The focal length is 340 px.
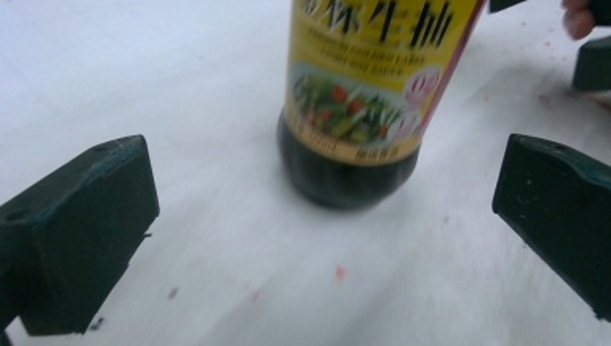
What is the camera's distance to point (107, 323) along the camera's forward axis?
0.130m

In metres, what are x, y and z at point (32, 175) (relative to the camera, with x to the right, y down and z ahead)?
(-0.128, 0.001, 0.159)

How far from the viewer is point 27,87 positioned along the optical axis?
0.204m

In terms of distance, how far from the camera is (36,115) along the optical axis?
191 mm

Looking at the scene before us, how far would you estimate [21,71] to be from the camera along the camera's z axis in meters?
0.211

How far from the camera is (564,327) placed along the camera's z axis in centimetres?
16.6

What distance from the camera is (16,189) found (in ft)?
0.482

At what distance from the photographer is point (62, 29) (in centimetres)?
27.5

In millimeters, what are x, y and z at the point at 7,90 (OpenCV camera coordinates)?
(-170, -47, 193)

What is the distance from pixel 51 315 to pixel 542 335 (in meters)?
0.196

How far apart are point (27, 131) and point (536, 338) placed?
0.276 metres

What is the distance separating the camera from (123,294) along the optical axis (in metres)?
0.141

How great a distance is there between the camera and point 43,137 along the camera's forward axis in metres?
0.181

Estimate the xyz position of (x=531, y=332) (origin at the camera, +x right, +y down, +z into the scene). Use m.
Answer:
(0.109, 0.077, 0.163)
